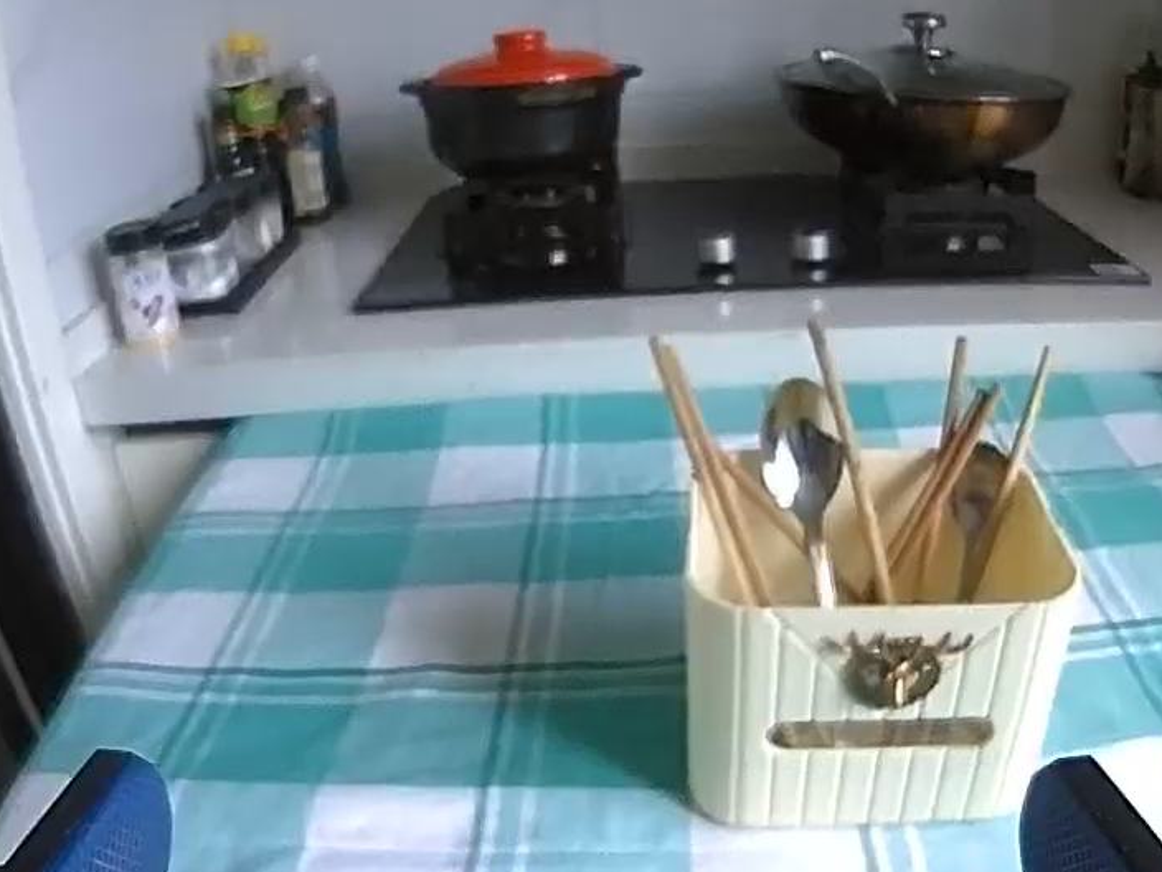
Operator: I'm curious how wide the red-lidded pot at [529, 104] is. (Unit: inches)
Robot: roughly 7.9 inches
